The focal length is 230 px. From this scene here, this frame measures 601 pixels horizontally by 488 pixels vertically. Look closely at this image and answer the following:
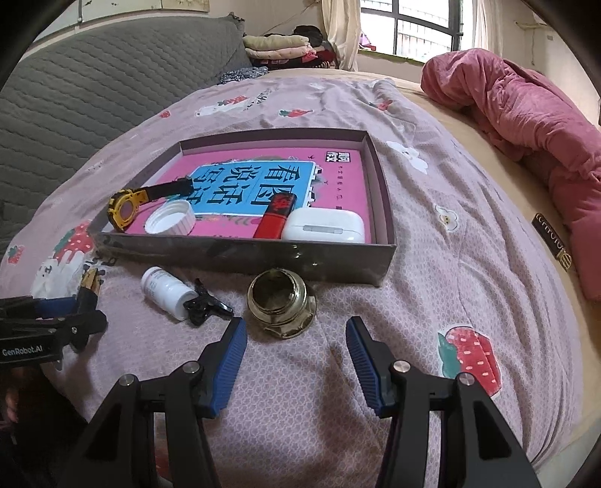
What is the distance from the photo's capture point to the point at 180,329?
0.146 meters

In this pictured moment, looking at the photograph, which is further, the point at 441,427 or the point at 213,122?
the point at 213,122

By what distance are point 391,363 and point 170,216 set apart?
0.693 ft

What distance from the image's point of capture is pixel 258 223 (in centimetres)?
19.6

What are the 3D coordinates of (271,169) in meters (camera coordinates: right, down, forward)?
(-0.032, -0.112, 0.258)

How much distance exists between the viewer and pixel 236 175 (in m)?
0.255

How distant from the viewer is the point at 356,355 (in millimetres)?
101

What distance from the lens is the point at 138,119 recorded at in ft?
1.953

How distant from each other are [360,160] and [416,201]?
91mm

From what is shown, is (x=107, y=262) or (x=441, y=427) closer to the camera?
(x=441, y=427)

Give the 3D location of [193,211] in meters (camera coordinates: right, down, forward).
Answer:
(-0.108, -0.052, 0.215)

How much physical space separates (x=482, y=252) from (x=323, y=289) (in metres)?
0.164

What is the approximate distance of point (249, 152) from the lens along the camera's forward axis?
0.299m

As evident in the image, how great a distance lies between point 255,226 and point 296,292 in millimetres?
87

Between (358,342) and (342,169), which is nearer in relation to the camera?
(358,342)

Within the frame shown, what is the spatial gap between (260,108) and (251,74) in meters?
0.983

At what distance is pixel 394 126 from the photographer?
14.78 inches

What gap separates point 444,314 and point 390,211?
0.269 feet

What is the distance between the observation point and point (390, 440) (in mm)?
48

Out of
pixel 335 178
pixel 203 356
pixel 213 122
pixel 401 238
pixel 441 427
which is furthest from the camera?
pixel 213 122

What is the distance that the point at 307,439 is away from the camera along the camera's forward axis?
0.098 meters

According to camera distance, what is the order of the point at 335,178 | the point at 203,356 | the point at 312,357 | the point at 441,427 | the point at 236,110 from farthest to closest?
the point at 236,110 → the point at 335,178 → the point at 312,357 → the point at 203,356 → the point at 441,427

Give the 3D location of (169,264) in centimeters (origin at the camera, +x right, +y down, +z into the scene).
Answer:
(-11.4, 0.2, 18.1)
